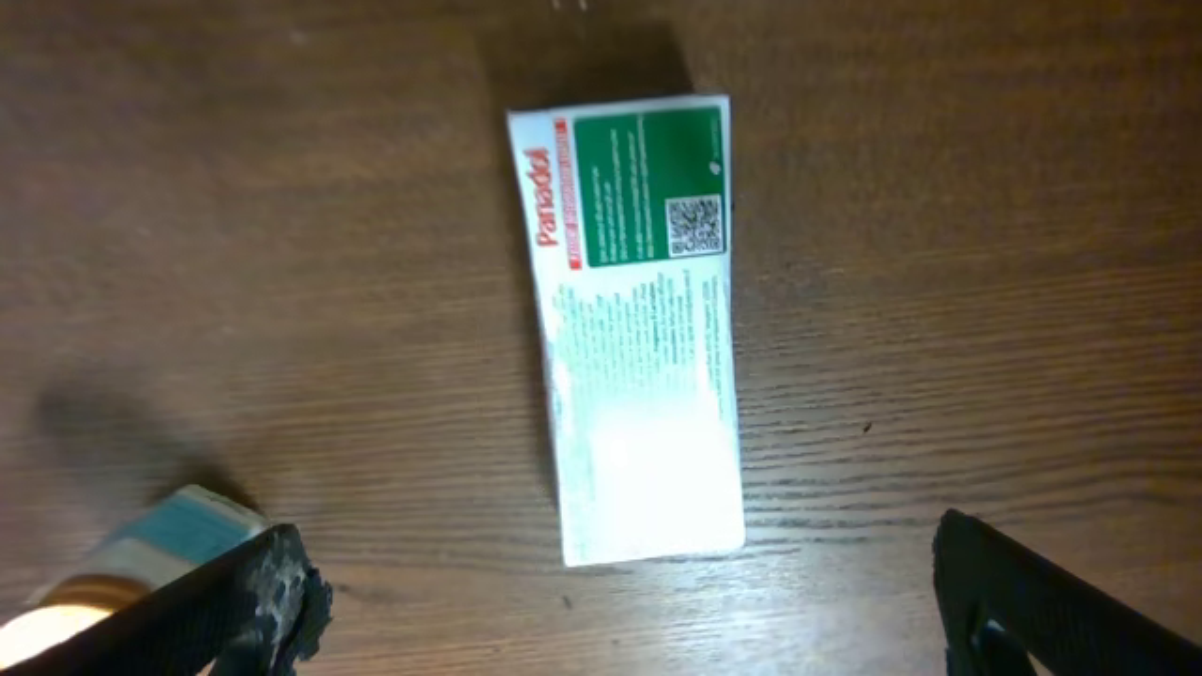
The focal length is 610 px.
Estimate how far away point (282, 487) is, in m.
0.18
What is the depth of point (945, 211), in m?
0.18
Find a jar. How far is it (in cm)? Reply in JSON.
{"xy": [132, 554], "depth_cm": 15.4}
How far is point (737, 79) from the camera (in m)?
0.17
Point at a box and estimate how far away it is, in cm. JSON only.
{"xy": [639, 329], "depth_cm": 15.2}
